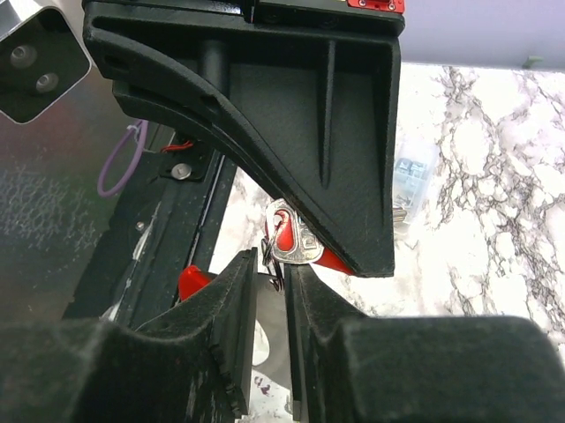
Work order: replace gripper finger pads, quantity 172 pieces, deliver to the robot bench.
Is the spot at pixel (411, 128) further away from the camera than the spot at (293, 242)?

yes

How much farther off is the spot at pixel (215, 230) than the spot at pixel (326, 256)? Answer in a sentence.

Depth-wise, the spot at pixel (215, 230) exceeds the spot at pixel (326, 256) by 343 millimeters.

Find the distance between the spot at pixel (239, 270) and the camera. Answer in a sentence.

Along the camera's viewing axis, the spot at pixel (239, 270) is 116 millimeters out.

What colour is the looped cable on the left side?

The looped cable is purple.

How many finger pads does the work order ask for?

The work order asks for 172 pieces.

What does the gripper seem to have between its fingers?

a small, thin metallic object with a pale rounded end

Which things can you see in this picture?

black gripper parts, small metallic object, purple cable, marble-patterned surface, clear plastic item

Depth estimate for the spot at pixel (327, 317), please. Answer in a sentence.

The spot at pixel (327, 317) appears at a camera distance of 77 millimeters.

